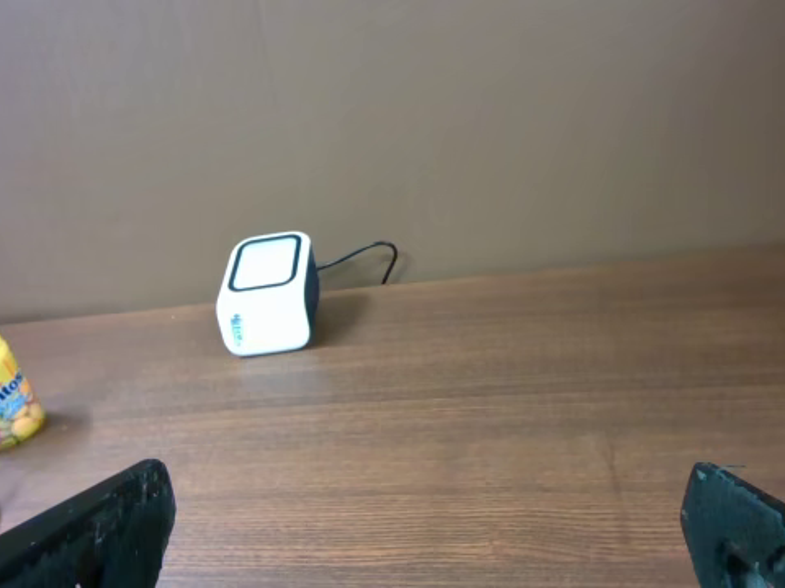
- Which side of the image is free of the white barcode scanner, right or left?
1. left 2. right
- 2
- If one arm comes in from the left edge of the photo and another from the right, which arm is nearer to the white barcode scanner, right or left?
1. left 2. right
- 1
